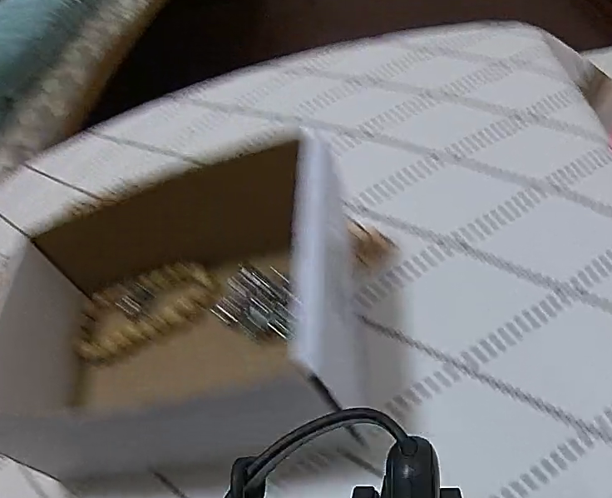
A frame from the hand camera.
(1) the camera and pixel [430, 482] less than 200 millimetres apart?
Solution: yep
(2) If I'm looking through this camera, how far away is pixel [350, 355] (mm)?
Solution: 207 millimetres
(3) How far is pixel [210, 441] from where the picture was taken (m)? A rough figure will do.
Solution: 0.19 metres
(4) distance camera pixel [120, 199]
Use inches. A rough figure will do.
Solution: 10 inches
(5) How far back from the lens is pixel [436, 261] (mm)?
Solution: 247 millimetres
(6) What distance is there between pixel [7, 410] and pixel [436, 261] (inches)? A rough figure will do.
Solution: 9 inches
